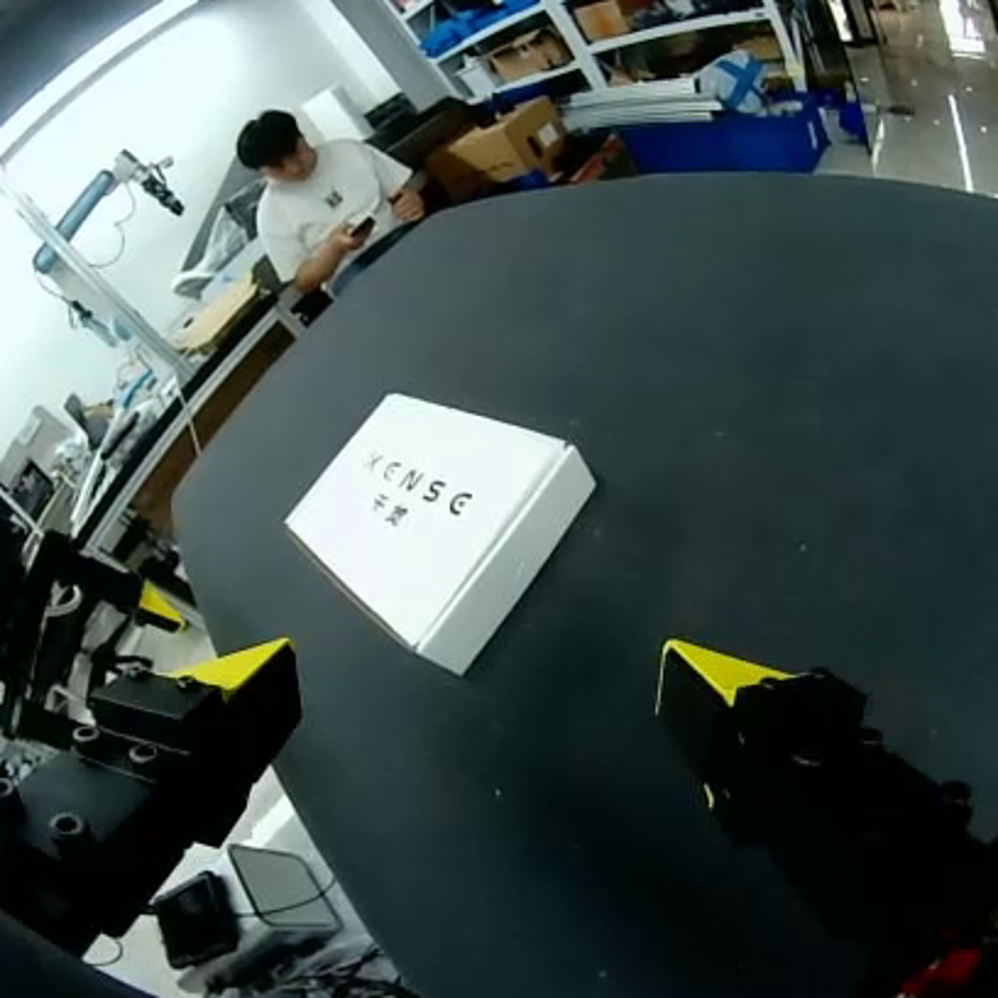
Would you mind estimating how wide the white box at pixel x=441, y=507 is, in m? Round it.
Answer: 0.14 m.
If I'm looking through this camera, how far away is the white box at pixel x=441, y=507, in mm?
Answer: 314 mm.
